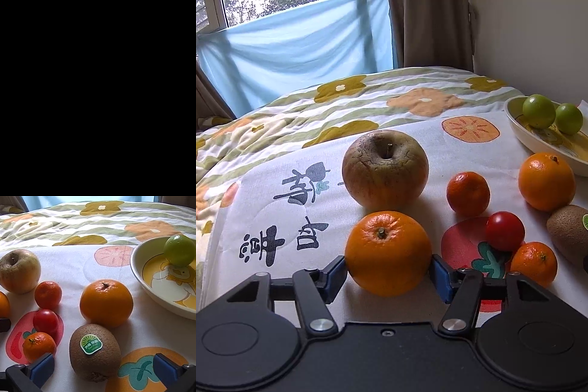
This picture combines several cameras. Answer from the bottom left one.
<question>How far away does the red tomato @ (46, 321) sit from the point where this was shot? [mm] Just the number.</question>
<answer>207</answer>
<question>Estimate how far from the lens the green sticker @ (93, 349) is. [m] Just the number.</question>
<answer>0.148</answer>
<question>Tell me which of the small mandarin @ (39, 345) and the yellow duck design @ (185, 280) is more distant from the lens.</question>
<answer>yellow duck design</answer>
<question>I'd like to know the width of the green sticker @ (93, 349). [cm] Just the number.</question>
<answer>1.7</answer>
